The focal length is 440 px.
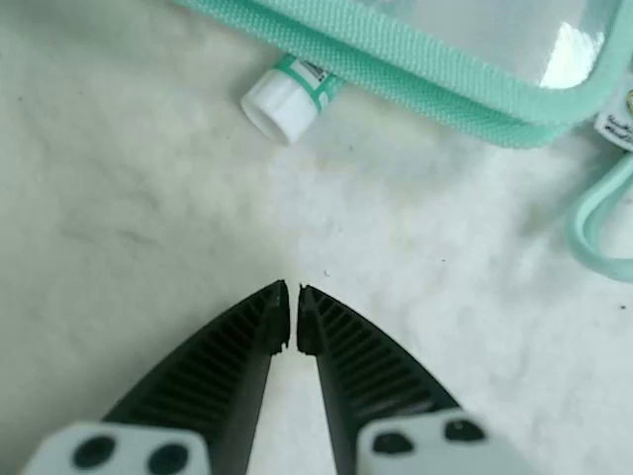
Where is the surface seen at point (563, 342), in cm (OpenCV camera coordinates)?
(8.1, 3.6, 15.5)

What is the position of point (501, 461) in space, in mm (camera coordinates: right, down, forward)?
(27, 35, 70)

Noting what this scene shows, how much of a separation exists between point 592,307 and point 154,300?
14.8 cm

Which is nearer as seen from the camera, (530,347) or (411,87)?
(411,87)

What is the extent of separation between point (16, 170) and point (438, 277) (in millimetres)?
139

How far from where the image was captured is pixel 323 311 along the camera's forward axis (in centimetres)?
12.3

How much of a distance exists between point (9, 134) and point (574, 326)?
19.6 cm

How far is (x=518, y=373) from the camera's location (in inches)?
5.99

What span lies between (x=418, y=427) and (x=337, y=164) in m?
0.093

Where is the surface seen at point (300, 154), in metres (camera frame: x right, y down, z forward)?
(-0.009, -0.028, 0.149)

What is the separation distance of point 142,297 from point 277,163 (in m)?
0.060

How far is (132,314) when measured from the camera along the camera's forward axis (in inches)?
5.50

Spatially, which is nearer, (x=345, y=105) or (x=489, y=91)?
(x=489, y=91)

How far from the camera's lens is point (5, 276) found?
0.446 ft

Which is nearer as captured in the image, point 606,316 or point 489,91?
point 489,91

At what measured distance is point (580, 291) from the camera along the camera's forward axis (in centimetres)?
15.7

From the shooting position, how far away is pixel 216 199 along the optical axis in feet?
0.476

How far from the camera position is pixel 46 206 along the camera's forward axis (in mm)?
139

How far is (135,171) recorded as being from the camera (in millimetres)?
143

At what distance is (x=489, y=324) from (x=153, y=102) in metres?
0.134

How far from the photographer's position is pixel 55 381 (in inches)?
5.33
